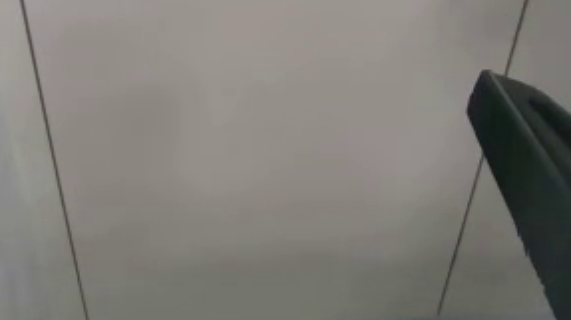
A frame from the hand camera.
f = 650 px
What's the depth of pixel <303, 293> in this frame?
Approximately 72.6 cm

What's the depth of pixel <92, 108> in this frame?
Approximately 49.6 cm

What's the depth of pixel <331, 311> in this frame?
Approximately 75.6 cm

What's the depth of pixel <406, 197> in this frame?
Approximately 65.8 cm

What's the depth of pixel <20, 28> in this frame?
Approximately 43.4 cm

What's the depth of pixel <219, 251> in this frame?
Approximately 65.7 cm

